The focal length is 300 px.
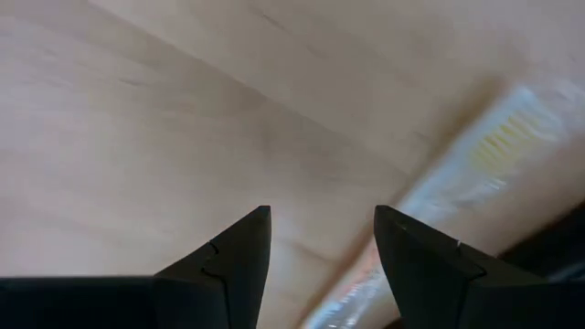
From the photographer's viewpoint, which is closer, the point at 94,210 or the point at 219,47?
the point at 219,47

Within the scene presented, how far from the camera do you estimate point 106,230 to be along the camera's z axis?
145 millimetres

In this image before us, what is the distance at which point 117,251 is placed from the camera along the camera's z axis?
0.15 m

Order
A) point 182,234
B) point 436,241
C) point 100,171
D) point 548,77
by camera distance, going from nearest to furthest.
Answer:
point 436,241, point 548,77, point 100,171, point 182,234

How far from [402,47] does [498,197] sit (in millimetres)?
85

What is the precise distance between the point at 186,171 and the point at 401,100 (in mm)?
88

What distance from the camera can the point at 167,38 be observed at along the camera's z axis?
0.296 feet

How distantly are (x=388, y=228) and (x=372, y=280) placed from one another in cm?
9.0

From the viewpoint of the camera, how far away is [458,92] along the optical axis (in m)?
0.10

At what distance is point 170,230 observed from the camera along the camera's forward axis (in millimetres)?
144

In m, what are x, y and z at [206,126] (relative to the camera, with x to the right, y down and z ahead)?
(-0.033, -0.015, 0.109)

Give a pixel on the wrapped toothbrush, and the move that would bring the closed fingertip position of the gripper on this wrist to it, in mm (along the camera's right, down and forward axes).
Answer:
(475,164), offset (62, -19, 8)

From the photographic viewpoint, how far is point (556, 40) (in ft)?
0.30

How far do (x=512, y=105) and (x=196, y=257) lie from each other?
0.369ft

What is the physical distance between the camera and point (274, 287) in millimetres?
176

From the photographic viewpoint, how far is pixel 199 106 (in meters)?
0.10

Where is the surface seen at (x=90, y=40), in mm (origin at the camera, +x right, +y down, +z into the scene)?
(-63, -39, 91)

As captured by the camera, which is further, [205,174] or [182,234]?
[182,234]
